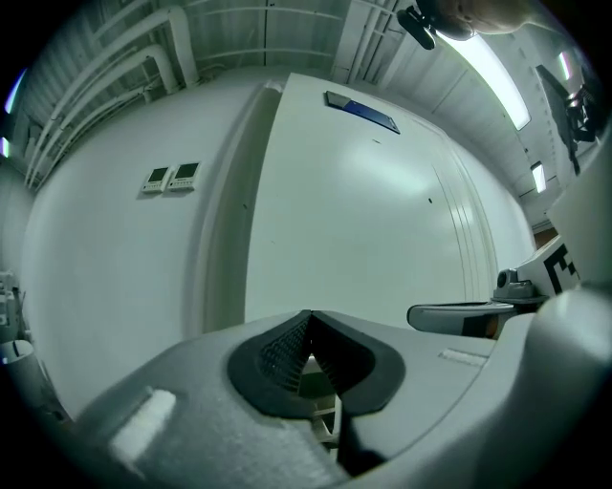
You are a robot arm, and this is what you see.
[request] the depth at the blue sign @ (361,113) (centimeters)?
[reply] ~35.8 cm
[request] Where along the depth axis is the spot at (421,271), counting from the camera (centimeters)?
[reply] ~25.3 cm
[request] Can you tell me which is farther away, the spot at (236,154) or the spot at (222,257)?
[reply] the spot at (236,154)
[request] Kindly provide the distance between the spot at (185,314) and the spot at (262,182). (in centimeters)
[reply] ~28.6 cm
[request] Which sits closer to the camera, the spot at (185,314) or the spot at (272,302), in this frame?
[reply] the spot at (272,302)
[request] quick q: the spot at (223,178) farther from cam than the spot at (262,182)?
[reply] yes
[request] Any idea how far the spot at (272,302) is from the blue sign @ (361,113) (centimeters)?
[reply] ~57.8 cm
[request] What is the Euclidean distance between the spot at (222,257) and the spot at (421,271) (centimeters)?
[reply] ~40.1 cm
